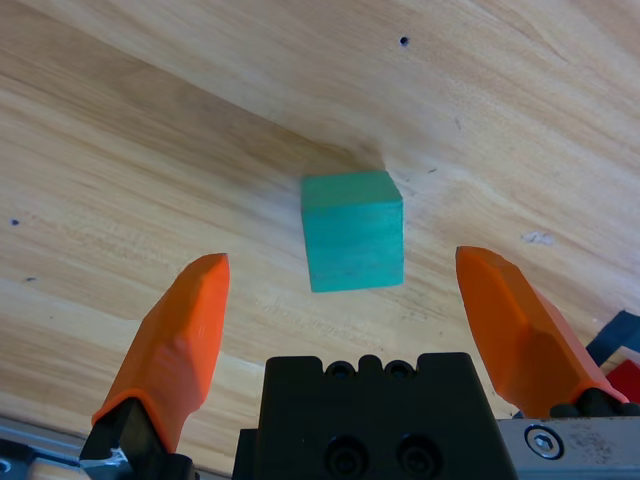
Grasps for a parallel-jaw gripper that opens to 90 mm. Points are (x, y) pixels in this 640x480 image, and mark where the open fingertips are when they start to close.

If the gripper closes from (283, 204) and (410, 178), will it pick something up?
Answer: Yes

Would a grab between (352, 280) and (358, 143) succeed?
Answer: Yes

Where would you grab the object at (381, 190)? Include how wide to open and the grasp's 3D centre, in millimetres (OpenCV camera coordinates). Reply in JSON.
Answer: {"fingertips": [[283, 226], [414, 212]], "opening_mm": 63, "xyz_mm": [14, -11, 188]}

